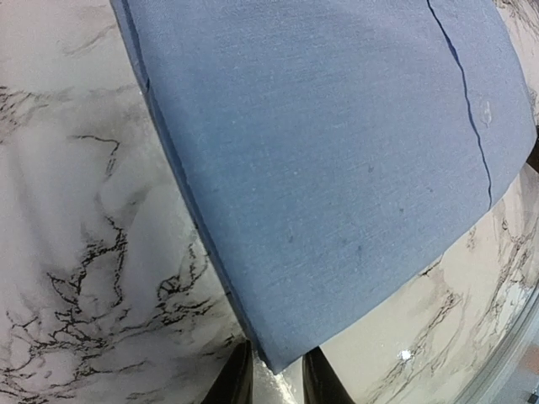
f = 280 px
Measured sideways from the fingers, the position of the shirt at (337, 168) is 2.2 cm to the right.
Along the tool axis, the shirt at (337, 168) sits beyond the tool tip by 3.8 cm.
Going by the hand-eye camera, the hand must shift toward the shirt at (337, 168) up.
